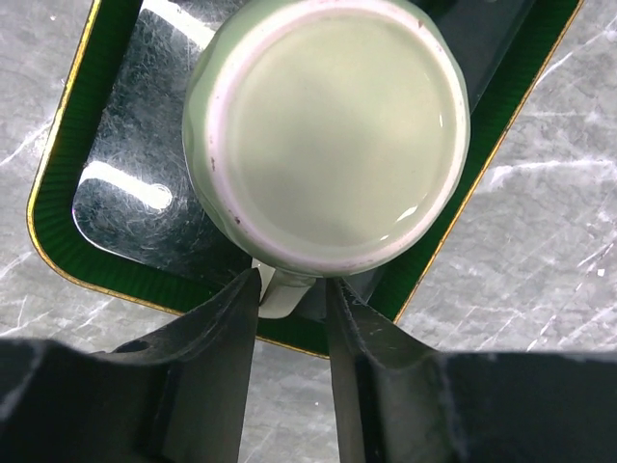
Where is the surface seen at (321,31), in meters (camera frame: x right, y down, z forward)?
(0.003, -0.048, 0.089)

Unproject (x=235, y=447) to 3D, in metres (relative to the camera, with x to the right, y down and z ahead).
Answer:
(-0.021, 0.061, 0.108)

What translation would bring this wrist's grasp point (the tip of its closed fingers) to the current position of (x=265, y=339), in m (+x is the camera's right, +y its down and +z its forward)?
(-0.015, 0.036, 0.042)

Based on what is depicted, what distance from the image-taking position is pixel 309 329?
0.701 feet

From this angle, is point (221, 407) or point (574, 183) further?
point (574, 183)

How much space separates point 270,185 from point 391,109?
3.7cm

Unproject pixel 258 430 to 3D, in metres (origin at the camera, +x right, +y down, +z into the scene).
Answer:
(-0.031, 0.127, 0.242)

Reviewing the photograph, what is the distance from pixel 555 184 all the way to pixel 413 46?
0.614ft

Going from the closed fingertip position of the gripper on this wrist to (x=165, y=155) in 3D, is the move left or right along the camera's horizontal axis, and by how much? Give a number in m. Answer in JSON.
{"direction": "left", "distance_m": 0.060}

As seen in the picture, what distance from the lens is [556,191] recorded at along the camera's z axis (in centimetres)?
23.3

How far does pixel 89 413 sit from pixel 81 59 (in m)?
0.141

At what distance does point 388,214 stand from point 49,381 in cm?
8.8

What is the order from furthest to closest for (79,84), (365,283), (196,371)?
(365,283)
(79,84)
(196,371)

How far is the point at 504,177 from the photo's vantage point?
22.1 cm

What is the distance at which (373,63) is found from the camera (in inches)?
3.69

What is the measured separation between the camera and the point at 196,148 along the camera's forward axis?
95 millimetres

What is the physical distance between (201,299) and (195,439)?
0.401 feet

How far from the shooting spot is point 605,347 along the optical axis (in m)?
0.290

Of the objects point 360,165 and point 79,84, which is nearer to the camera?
point 360,165

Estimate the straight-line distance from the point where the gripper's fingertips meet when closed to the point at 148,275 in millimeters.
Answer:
81

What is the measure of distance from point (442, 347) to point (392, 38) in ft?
0.706

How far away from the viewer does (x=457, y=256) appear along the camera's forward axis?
232 mm

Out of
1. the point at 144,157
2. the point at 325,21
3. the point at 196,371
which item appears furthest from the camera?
the point at 144,157

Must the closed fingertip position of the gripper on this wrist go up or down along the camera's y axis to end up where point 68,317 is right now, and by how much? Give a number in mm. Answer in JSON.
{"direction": "down", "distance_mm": 25}

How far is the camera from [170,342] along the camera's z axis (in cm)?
7.8

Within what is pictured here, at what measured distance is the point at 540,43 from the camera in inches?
7.13

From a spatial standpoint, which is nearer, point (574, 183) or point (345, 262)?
point (345, 262)
